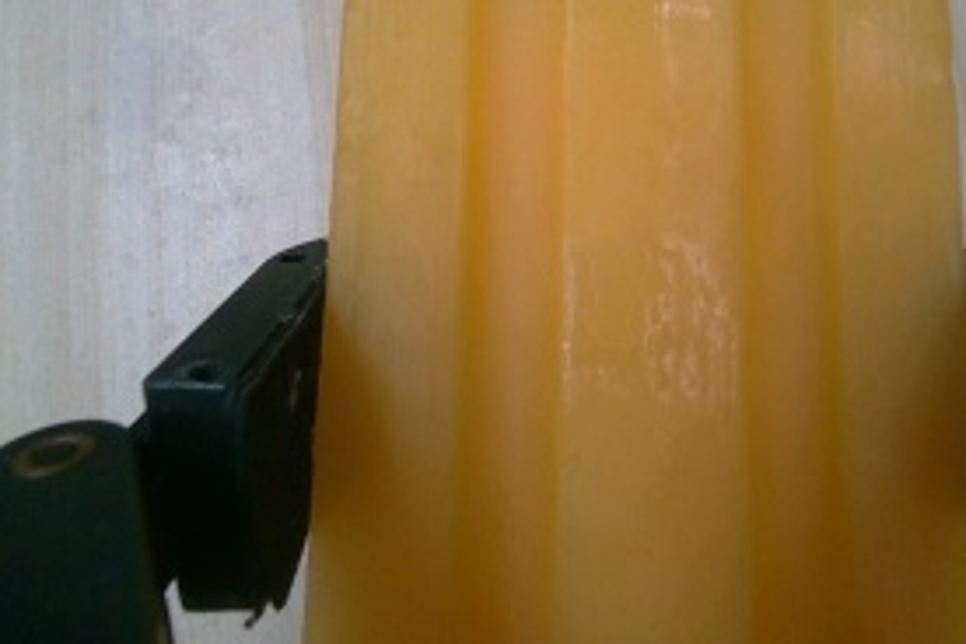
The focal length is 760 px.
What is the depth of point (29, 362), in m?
0.171
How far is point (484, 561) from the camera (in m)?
0.073
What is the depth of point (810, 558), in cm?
7.4
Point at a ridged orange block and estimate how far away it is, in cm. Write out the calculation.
Position in the image: (645, 435)
Edges: (330, 280), (964, 280)
Size in the image = 964 - 330 = 634 px
Physical size ≈ 6.5 cm
Distance = focal length · physical size / size in the image = 760 · 6.5 / 634 = 7.8 cm
